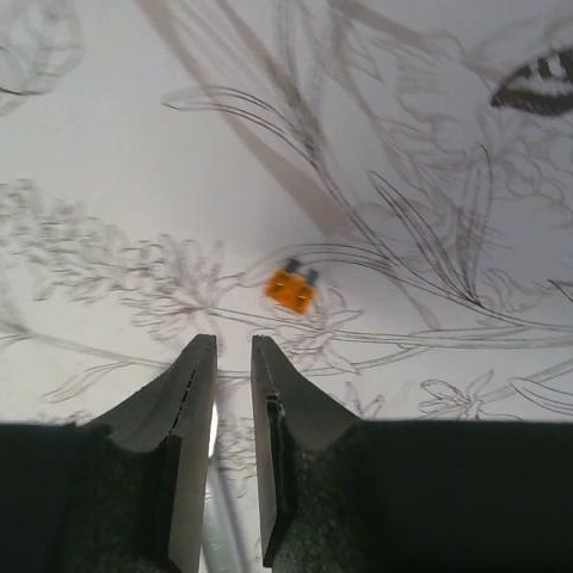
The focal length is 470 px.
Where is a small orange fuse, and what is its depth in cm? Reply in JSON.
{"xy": [293, 291], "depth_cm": 19.3}
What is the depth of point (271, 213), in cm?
18.6
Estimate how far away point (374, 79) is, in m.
0.17
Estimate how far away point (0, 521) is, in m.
0.03
